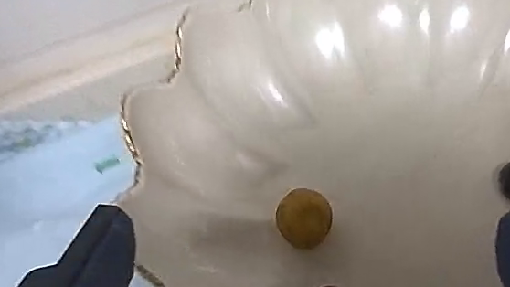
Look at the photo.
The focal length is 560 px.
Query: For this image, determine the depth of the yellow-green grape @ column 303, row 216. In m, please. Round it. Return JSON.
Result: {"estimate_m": 0.25}
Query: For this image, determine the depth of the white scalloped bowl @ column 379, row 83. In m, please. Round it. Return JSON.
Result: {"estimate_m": 0.33}
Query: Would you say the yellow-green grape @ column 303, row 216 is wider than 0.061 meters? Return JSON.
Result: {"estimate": false}
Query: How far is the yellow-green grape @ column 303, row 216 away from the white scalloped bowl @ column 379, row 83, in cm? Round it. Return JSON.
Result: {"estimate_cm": 11}
